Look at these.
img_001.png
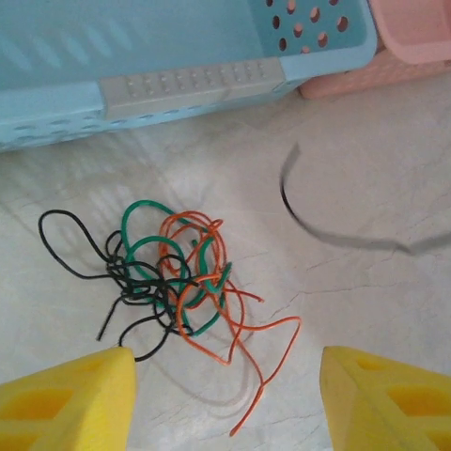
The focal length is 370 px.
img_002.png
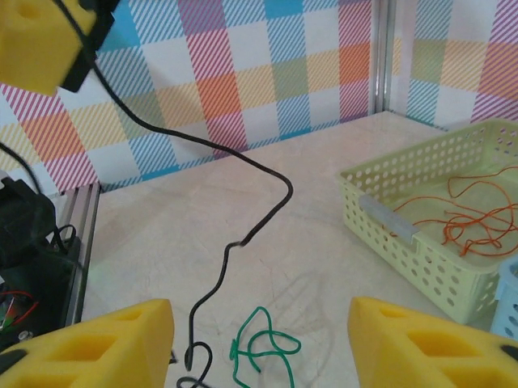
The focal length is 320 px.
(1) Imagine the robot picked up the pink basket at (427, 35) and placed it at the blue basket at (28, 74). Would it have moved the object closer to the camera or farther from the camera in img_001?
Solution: closer
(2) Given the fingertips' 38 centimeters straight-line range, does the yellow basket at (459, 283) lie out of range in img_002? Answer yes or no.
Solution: no
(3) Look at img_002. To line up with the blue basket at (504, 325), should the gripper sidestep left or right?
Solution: right
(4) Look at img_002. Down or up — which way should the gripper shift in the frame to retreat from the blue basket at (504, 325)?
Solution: up
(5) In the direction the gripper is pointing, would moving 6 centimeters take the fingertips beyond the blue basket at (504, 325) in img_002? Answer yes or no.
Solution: no
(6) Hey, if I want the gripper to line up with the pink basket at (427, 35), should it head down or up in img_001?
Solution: up
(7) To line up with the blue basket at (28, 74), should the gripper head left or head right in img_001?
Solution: left
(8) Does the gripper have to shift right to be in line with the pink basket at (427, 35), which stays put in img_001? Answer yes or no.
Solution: yes
